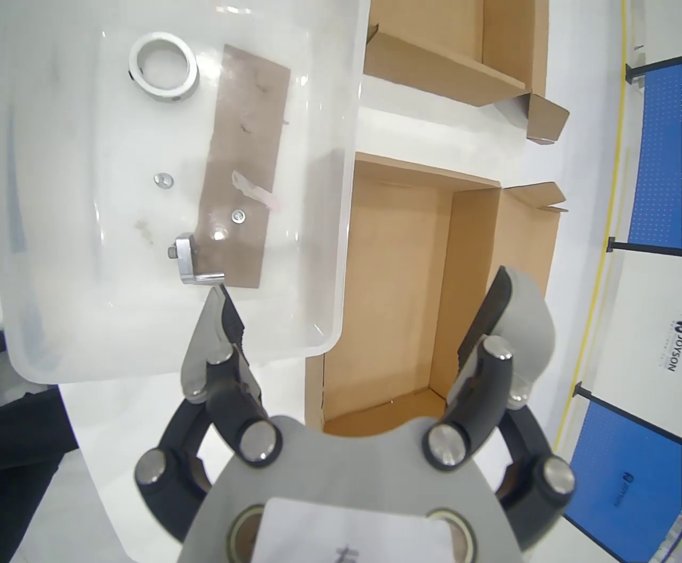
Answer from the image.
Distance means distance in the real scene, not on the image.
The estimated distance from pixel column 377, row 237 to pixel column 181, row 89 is 23.6 cm.
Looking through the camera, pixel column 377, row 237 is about 31.5 cm away.
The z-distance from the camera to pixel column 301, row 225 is 27.2 cm.
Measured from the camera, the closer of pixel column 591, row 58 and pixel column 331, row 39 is pixel column 331, row 39.
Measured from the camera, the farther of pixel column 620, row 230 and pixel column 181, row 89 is pixel column 620, row 230.
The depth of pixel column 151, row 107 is 19.5 cm.
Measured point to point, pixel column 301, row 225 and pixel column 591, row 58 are 272.0 cm apart.
